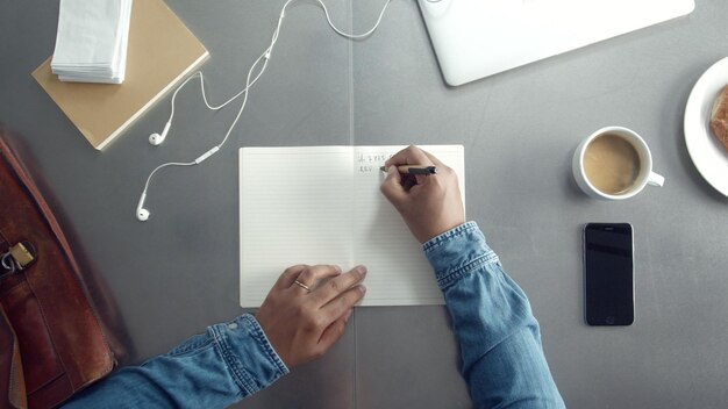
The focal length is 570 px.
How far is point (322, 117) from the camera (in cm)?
78.2
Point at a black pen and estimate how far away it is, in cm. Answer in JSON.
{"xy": [414, 170], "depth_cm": 71.7}
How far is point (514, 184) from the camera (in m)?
0.77
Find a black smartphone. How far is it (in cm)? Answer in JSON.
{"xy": [608, 274], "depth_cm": 76.4}
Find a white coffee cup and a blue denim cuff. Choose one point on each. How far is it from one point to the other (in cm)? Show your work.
White coffee cup: at (640, 174), depth ≈ 72.1 cm
Blue denim cuff: at (248, 353), depth ≈ 71.9 cm
Difference across the image ≈ 54.4 cm
Depth difference = 72.1 - 71.9 = 0.2 cm
Straight-line distance = √(difference across the image² + depth difference²) = √(54.4² + 0.2²) = 54.4 cm
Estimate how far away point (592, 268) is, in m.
0.77
